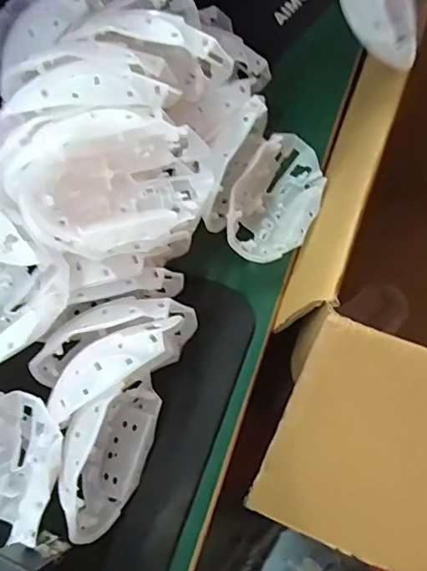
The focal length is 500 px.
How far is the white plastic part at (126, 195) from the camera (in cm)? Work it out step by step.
Opposite edges: (16, 188), (211, 188)
Physical size ≈ 12.1 cm
Size in pixels = 211 - 16 = 195 px
Depth = focal length * physical size / size in pixels = 500 * 12.1 / 195 = 31.0 cm
